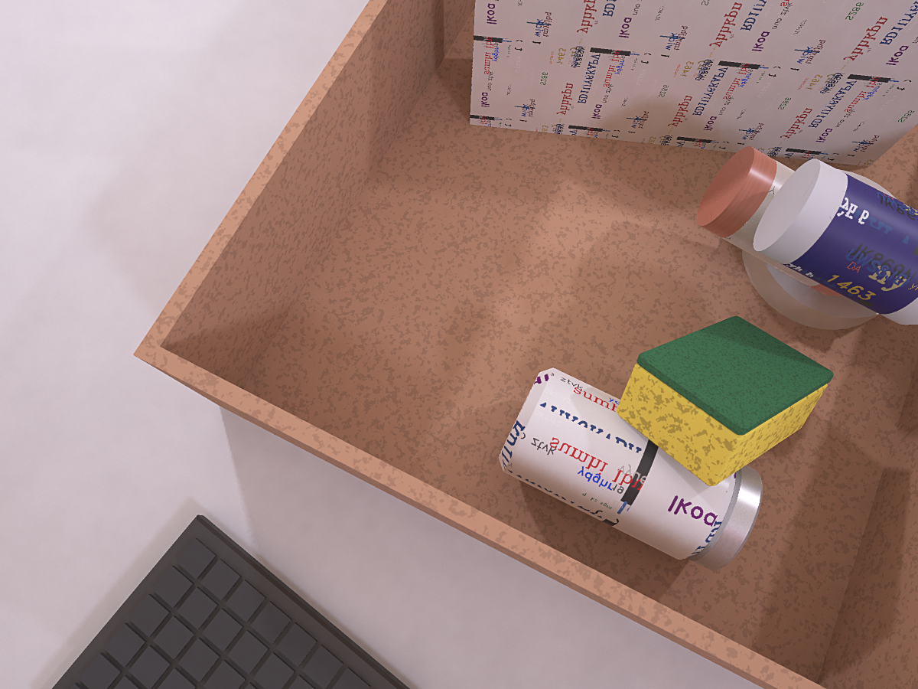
### Please tell me the depth of the surface at x=176, y=386 as seen from the camera.
Roughly 42.8 cm.

### The sponge @ x=721, y=396 closer than the surface at x=551, y=158? (yes/no)
Yes.

### How far off is the jar @ x=626, y=475 from whoever took this picture?
Roughly 34.8 cm.

### How far back is the surface at x=349, y=236 relative to the surface at x=623, y=673, as seen by the camera?
Roughly 7.3 cm.

### Let me know the depth of the surface at x=421, y=63.
Roughly 46.0 cm.

### What distance separates the surface at x=356, y=115 from the camera?
Roughly 39.9 cm.

